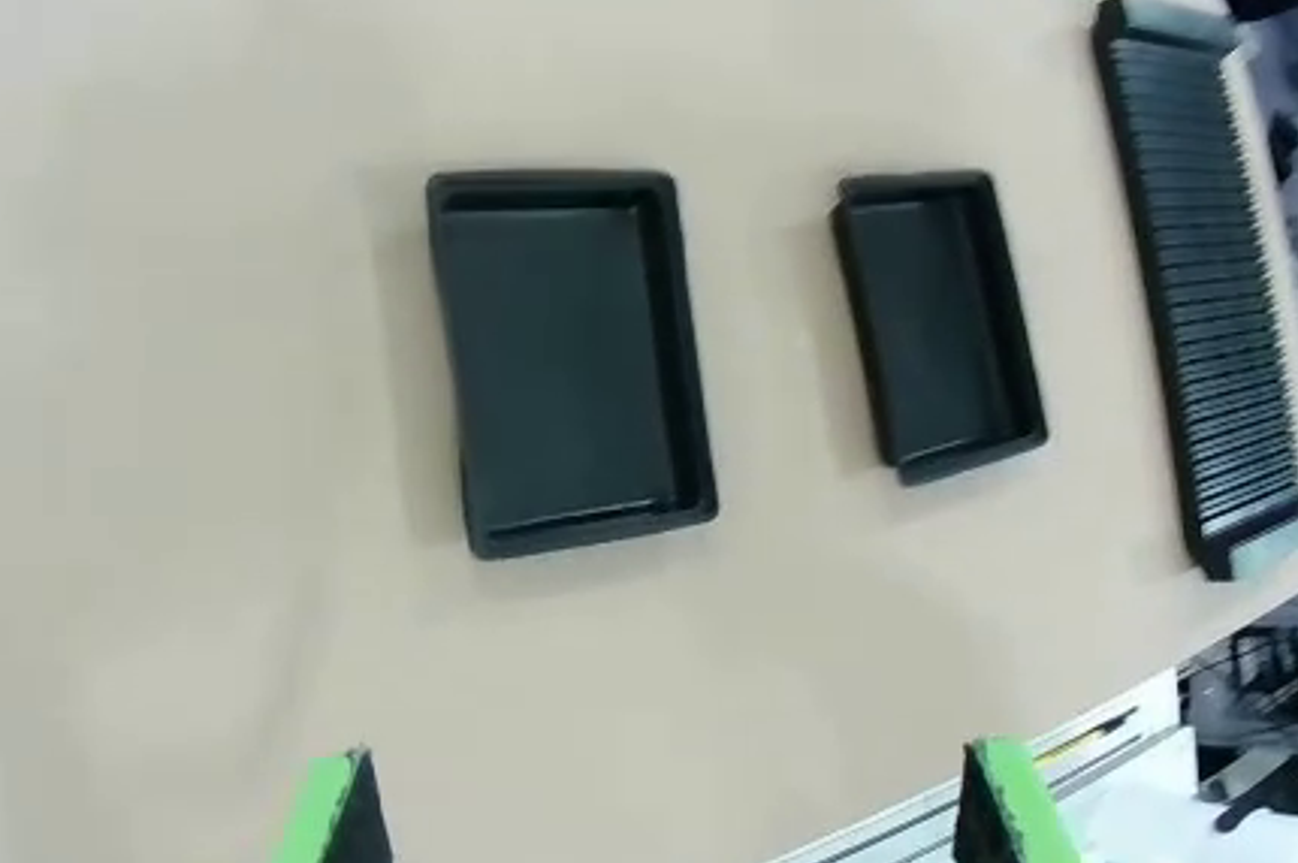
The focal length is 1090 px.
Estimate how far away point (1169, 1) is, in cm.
88.3
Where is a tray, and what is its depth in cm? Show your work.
Pixel: (559, 267)
Edges: (455, 368), (692, 339)
Apparent size = √((692 − 455)² + (368 − 339)²) = 239 px
True size ≈ 12.7 cm
Distance = focal length × true size / apparent size = 1090 × 12.7 / 239 = 57.9 cm
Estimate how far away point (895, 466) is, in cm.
64.4
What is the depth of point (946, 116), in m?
0.724
